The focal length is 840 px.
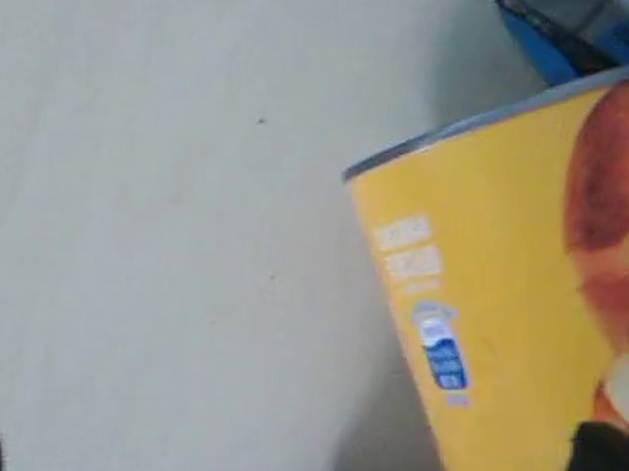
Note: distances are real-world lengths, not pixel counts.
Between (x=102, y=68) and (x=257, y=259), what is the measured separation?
67 millimetres

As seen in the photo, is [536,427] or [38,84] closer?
[536,427]

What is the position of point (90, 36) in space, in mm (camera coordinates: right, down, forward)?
(-61, -54, 230)

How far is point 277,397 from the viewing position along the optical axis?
232 mm

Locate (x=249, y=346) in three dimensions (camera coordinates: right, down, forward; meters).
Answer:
(-0.018, 0.031, 0.232)

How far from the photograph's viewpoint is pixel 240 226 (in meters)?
0.230

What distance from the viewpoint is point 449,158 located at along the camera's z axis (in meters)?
0.155

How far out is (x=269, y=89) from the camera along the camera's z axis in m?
0.228

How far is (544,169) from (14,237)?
0.151 m

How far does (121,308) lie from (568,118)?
135mm

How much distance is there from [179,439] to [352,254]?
0.236 ft

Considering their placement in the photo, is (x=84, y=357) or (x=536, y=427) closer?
(x=536, y=427)

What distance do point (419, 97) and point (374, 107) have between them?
0.039 feet

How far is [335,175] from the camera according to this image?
228 mm

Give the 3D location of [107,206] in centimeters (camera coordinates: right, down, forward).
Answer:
(-5.7, -0.8, 23.2)

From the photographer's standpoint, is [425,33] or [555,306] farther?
[425,33]

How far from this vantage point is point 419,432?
230 mm

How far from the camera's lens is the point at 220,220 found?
23.0 centimetres

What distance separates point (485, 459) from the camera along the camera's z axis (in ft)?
0.529

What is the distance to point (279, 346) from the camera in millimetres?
231

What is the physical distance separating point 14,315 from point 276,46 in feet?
0.345
